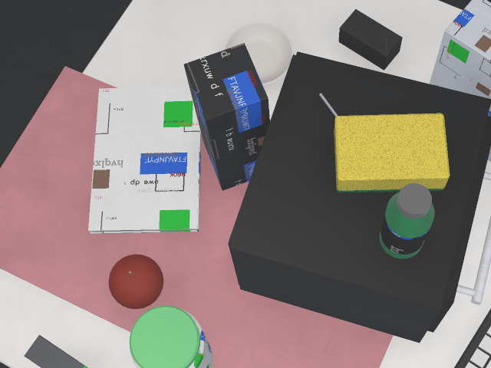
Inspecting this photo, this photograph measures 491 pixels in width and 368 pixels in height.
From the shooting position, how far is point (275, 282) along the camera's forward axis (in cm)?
93.3

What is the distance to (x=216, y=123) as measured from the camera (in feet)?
2.937

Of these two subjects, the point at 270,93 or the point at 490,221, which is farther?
the point at 270,93

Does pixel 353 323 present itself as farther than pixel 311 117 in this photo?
Yes

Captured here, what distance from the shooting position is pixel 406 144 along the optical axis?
0.855 m

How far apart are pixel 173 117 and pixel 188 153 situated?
5.6 centimetres

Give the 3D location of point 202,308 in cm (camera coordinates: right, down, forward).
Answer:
(-5.2, 15.0, 100.9)

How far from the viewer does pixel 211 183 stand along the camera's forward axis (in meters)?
1.070

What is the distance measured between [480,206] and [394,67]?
220 mm

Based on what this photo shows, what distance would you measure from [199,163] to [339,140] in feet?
0.858

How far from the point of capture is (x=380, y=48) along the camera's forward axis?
1.089 m

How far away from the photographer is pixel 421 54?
112.6 cm

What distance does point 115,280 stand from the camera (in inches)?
38.27

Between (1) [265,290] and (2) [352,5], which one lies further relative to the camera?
(2) [352,5]

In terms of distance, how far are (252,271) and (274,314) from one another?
10.2 centimetres

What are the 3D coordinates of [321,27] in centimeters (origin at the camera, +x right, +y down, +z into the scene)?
(10.4, -21.5, 115.1)

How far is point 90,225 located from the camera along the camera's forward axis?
1047mm

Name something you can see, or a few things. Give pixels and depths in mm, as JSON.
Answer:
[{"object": "bowl", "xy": [265, 49], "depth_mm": 1139}, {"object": "book", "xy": [146, 162], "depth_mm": 1075}]
